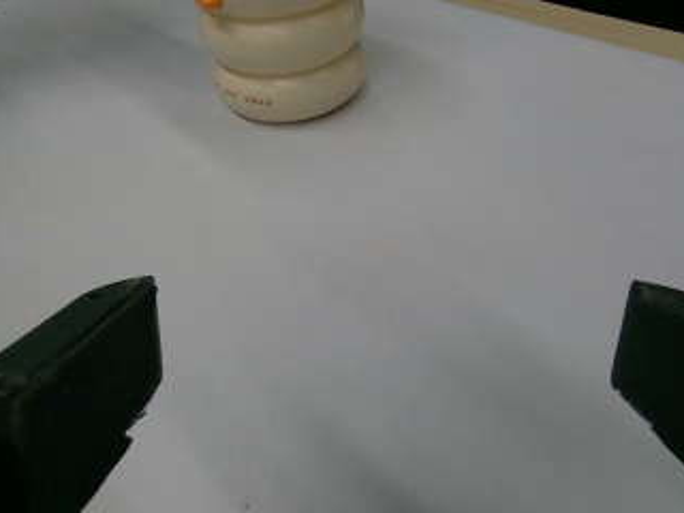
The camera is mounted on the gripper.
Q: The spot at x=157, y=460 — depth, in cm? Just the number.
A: 17
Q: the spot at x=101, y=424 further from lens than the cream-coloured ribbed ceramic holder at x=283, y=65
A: no
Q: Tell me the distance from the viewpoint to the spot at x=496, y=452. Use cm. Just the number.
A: 16
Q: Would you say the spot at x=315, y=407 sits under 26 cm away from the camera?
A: yes
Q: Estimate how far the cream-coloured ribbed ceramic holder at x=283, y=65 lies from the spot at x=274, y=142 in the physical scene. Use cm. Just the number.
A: 5
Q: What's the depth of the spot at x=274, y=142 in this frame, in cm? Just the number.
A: 29
